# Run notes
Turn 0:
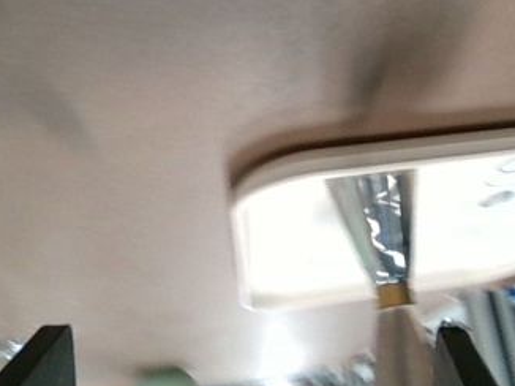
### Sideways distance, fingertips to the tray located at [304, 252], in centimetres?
Roughly 1.7 cm right for the tray located at [304, 252].

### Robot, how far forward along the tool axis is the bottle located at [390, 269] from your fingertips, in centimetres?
Around 9.0 cm forward.

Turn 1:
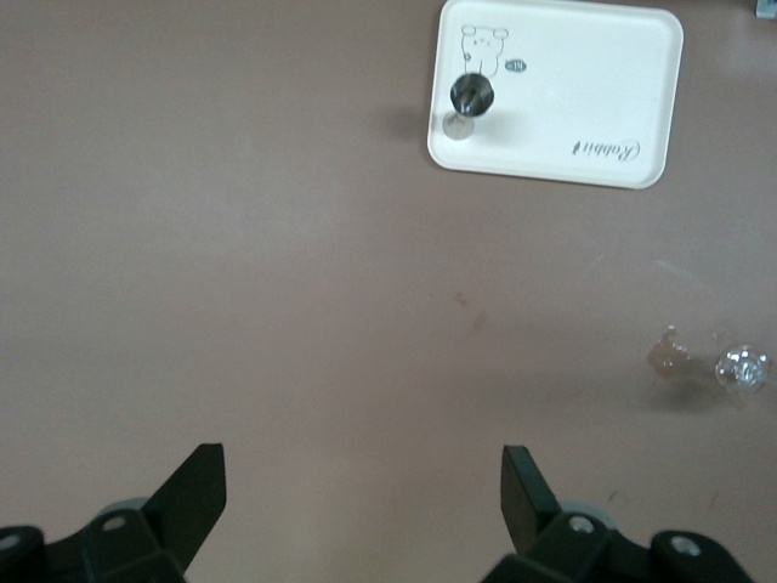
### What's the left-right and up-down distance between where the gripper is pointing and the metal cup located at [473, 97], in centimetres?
Shift it 9.6 cm right and 24.3 cm up.

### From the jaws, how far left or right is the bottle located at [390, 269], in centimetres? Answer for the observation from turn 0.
Close to 5.1 cm right.

